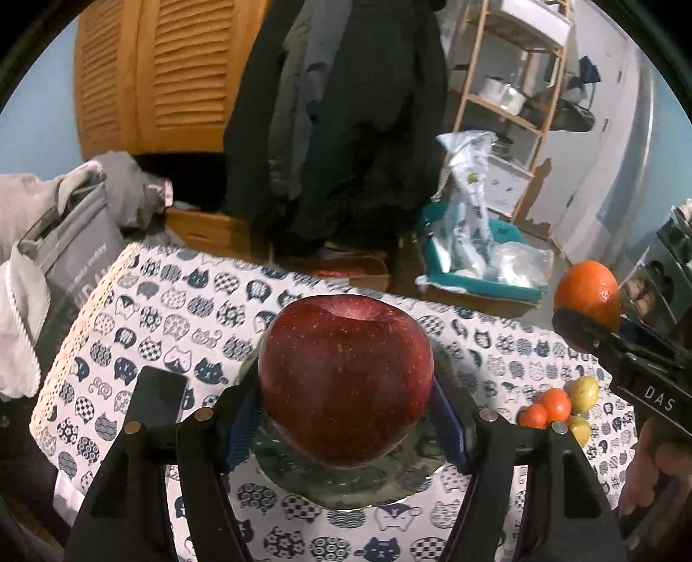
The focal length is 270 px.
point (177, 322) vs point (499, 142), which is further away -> Point (499, 142)
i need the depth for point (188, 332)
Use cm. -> Around 32.0cm
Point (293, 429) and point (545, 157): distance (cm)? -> Around 190.7cm
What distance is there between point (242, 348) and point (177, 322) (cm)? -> Around 10.8cm
